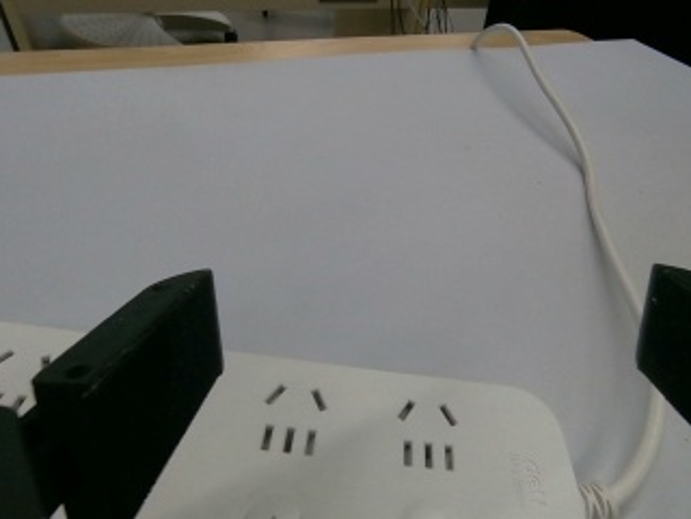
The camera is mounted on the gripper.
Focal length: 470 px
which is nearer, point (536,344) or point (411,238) point (536,344)
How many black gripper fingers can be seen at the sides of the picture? There are two black gripper fingers.
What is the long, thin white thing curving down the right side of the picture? It is a white electrical cord.
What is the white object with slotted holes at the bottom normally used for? Plugging in electrical devices
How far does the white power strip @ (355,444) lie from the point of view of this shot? 5.5 inches
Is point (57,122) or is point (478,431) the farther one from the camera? point (57,122)
